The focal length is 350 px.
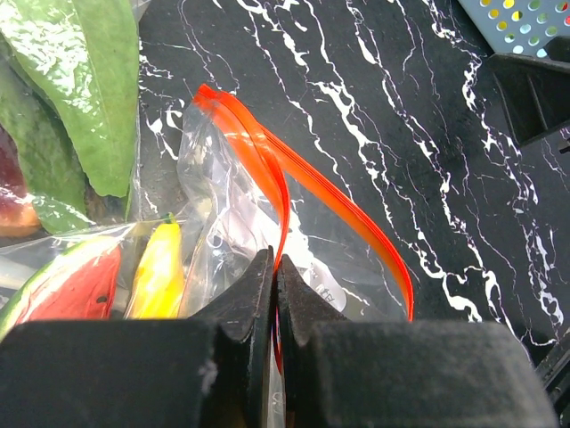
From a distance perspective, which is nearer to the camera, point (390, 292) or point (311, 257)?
point (311, 257)

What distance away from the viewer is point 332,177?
27.2 cm

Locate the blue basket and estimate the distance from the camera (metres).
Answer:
(525,18), 0.328 metres

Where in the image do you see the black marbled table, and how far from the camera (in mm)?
[401, 134], 305 mm

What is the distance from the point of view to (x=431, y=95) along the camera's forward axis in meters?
0.327

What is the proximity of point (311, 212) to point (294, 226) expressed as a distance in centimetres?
1.8

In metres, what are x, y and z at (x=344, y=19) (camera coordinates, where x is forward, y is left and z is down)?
(0.299, -0.057, -0.170)

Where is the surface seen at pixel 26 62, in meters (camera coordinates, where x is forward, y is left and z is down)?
(0.139, 0.102, -0.062)

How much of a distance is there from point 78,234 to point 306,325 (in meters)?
0.150

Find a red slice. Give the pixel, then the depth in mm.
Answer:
(80, 290), 156 mm

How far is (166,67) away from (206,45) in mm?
34

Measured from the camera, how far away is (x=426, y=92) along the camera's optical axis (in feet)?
1.067

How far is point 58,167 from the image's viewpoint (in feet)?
0.535

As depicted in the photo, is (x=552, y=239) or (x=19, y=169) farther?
(x=552, y=239)

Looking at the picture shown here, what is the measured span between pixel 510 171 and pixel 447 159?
89 mm

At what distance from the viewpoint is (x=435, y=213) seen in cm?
30.8

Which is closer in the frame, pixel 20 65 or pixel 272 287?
pixel 272 287

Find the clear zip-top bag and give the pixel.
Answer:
(227, 209)

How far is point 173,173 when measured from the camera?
0.226m

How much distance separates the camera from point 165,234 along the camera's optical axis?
188 mm

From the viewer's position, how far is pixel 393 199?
0.292 meters
